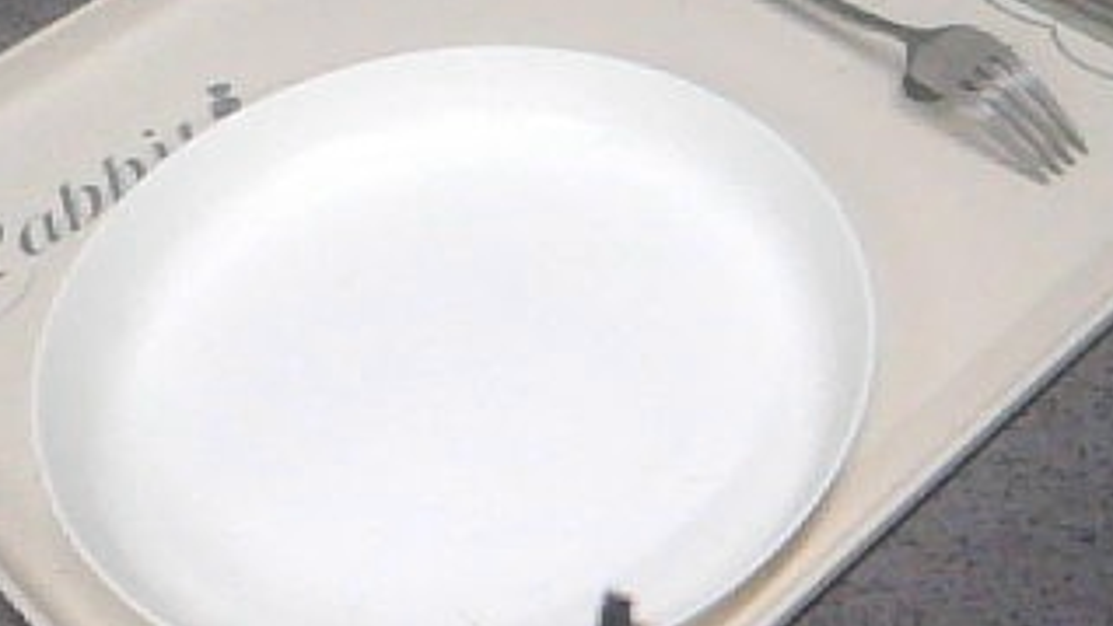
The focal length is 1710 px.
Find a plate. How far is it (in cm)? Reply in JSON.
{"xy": [481, 340], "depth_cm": 39.4}
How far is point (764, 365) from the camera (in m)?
0.382
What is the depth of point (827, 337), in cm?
37.8
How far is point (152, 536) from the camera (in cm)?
36.1
